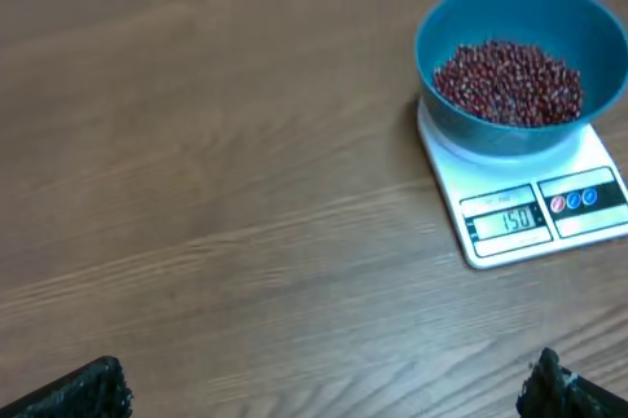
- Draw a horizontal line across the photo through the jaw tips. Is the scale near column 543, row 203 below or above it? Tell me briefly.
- The scale near column 543, row 203 appears above the jaw tips in the photo.
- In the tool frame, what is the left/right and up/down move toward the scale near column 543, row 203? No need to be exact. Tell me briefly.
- Go 18 cm to the right and 7 cm down.
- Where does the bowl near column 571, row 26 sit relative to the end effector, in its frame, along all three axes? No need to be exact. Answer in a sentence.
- For the jaws to reach the bowl near column 571, row 26, they need to travel 21 cm to the right, 7 cm up and 34 cm forward.
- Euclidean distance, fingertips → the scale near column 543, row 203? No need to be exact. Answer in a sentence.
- Measured at the fingertips, my distance to the scale near column 543, row 203 is 34 cm.
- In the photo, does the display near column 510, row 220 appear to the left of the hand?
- no
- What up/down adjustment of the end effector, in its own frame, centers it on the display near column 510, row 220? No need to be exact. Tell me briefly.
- Move 8 cm down.
